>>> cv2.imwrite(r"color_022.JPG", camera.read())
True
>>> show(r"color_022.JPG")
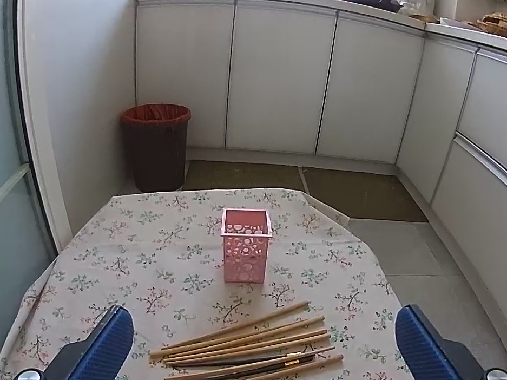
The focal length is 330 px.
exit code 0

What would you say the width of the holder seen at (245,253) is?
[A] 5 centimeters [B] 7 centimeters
B
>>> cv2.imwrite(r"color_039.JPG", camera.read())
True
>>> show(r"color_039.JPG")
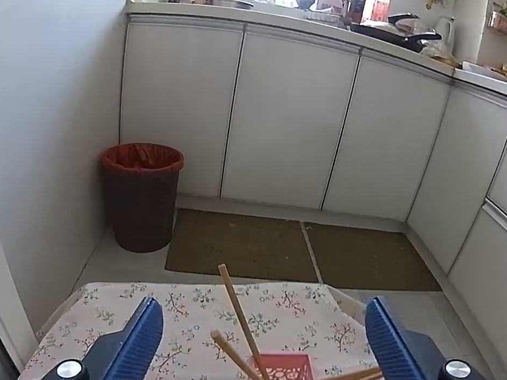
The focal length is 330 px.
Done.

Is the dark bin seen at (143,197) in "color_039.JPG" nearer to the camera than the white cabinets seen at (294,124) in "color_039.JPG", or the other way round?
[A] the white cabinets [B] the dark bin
B
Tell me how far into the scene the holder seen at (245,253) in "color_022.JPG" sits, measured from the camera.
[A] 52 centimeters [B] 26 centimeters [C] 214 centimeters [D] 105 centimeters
A
